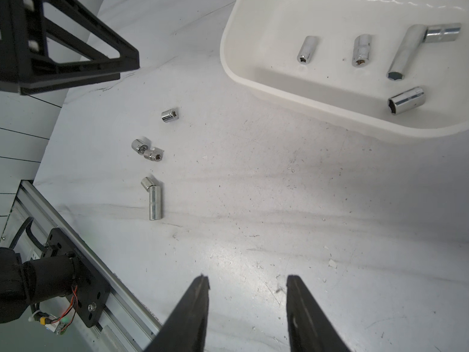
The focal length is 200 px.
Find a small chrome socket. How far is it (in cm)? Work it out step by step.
Location: (312, 40)
Edges: (301, 63), (313, 36)
Apparent size = sqrt((313 - 301)**2 + (63 - 36)**2) = 30 px
True size ~ 3.5 cm
Distance from the camera = focal length * true size / apparent size = 200 * 3.5 / 30 = 23.3 cm
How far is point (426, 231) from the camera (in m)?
0.187
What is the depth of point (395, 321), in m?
0.186
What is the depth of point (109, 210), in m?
0.364
